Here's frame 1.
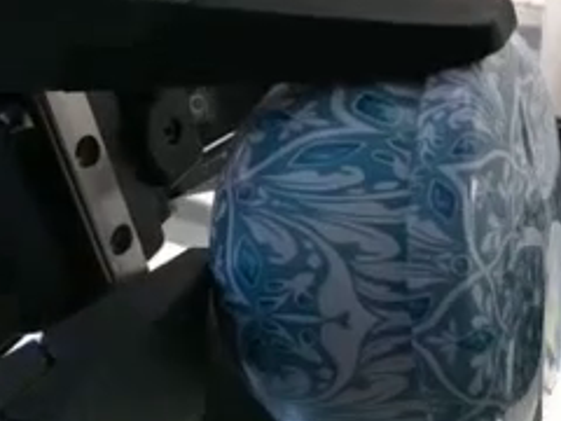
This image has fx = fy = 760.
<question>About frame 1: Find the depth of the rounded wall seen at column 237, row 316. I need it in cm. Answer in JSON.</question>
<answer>{"estimate_cm": 9.8}</answer>
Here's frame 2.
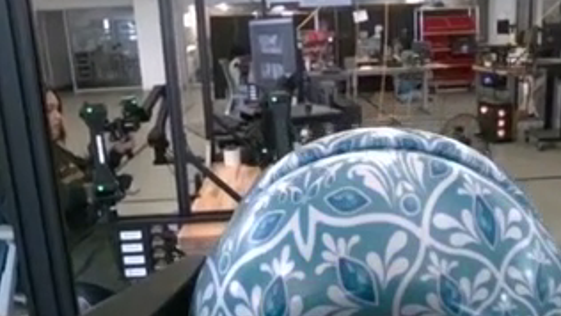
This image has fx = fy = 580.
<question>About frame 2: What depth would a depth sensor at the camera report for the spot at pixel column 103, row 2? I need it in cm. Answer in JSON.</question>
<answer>{"estimate_cm": 548.2}</answer>
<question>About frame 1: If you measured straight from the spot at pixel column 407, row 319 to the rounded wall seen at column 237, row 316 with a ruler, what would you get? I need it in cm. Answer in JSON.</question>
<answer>{"estimate_cm": 2.3}</answer>
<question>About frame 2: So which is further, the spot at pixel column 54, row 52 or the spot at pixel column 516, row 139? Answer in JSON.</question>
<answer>{"estimate": "spot at pixel column 516, row 139"}</answer>
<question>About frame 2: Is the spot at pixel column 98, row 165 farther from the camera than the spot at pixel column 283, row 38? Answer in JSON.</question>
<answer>{"estimate": false}</answer>
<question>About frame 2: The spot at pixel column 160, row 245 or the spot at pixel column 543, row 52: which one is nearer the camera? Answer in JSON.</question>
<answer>{"estimate": "spot at pixel column 160, row 245"}</answer>
